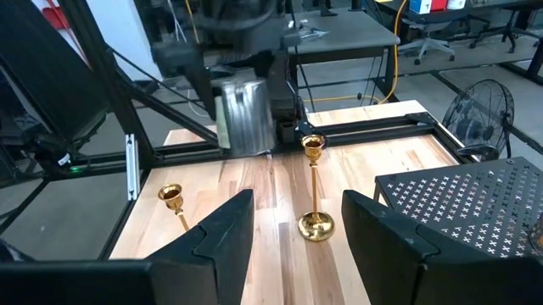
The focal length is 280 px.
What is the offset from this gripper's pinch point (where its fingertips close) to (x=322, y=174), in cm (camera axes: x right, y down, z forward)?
(9.2, 2.9, 51.0)

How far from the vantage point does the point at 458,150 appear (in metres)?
0.598

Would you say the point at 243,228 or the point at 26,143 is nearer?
the point at 243,228

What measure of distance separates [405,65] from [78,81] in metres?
3.611

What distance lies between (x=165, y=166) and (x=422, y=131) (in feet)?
2.184

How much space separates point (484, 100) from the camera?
1.496 m

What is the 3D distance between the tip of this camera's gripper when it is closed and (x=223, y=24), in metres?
0.254

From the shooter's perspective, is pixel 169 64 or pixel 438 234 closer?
pixel 438 234

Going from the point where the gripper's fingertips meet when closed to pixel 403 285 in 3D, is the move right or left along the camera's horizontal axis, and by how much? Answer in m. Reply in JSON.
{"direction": "right", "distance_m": 0.020}

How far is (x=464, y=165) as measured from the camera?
0.396 m

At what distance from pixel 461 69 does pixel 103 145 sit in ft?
12.346

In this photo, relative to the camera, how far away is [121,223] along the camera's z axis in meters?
0.563

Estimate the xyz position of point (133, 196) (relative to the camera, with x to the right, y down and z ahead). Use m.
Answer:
(-0.328, 0.099, 0.621)

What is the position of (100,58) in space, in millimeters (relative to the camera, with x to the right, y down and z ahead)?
(-346, -185, 531)

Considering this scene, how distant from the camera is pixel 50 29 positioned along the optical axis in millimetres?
2592

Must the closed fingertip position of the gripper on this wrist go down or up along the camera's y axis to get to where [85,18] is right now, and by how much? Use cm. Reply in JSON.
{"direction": "up", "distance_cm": 26.5}

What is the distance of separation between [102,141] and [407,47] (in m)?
3.610

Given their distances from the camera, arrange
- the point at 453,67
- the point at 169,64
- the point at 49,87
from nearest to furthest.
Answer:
the point at 169,64 → the point at 49,87 → the point at 453,67

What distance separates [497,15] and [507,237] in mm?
4543

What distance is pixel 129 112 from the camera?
60.5 cm

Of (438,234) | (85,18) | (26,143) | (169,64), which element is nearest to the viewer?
(438,234)

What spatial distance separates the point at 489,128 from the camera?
4.941 feet

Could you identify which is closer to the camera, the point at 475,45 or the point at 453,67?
the point at 453,67

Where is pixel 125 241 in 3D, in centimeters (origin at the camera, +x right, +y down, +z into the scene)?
(-29.2, 17.0, 52.4)

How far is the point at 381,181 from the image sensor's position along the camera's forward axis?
390 millimetres

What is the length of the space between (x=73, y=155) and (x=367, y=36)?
98.3 cm

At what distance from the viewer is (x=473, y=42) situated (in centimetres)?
352.0
